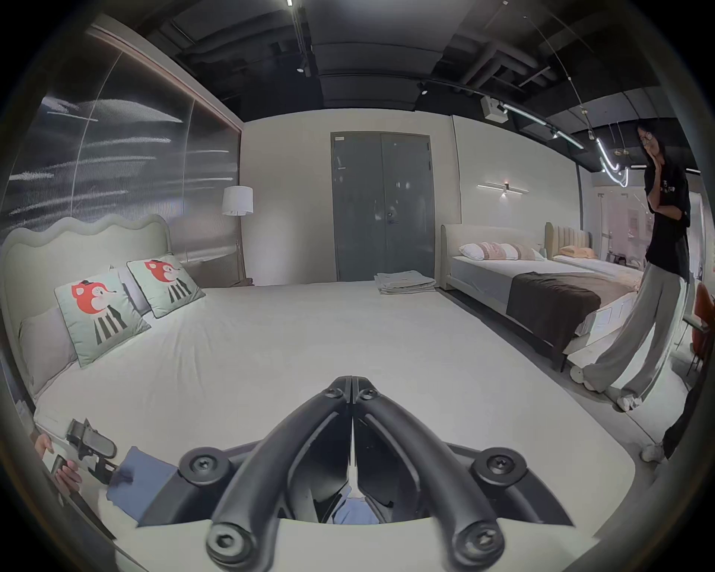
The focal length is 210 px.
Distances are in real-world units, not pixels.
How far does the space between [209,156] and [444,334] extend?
2.87 meters

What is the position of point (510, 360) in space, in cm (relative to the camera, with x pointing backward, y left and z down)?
(-44.3, -40.5, 19.4)

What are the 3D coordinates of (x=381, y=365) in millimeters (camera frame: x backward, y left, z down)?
(-490, -58, 192)

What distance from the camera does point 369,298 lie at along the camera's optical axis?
101.5 cm

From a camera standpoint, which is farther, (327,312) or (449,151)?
(449,151)

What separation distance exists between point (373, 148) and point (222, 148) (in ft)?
6.78

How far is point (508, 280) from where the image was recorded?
1.53 meters

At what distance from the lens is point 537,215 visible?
282.6 centimetres

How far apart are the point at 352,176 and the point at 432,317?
99.58 inches

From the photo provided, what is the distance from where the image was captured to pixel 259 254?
9.242 ft

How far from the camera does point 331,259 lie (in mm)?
2908

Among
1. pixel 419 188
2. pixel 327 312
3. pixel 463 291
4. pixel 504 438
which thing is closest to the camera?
pixel 504 438

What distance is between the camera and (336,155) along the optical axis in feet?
8.42

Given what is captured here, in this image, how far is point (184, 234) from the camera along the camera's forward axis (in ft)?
5.03

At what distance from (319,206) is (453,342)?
262.6 centimetres

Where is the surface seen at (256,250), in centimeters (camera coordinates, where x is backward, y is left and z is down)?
(-280.1, 145.4, -53.2)

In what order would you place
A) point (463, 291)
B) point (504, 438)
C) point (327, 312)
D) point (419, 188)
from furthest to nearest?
point (419, 188) → point (463, 291) → point (327, 312) → point (504, 438)

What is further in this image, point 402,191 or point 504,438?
point 402,191

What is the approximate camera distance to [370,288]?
1189 millimetres

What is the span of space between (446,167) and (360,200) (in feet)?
4.66

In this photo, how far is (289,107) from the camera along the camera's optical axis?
2.32 meters

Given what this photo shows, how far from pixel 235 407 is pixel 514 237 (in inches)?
147.97
